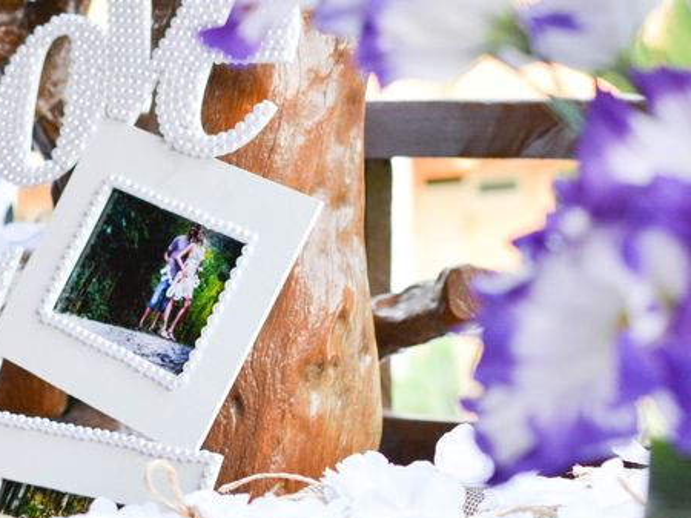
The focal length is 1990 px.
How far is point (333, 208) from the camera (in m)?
1.471
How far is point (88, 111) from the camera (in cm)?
150.2
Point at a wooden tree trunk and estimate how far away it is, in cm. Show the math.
Location: (327, 280)
Edge pixels: (304, 474), (309, 31)
Apparent size = √((309 − 304)² + (474 − 31)²) = 443 px
Actual size ≈ 32.3 cm
Distance = focal length × actual size / apparent size = 1990 × 32.3 / 443 = 145.1 cm
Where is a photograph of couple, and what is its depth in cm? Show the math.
Location: (149, 280)
Edge pixels: (57, 312), (237, 240)
Apparent size = √((237 − 57)² + (312 − 240)²) = 194 px
Actual size ≈ 13.8 cm
Distance = focal length × actual size / apparent size = 1990 × 13.8 / 194 = 141.6 cm
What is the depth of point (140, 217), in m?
1.446
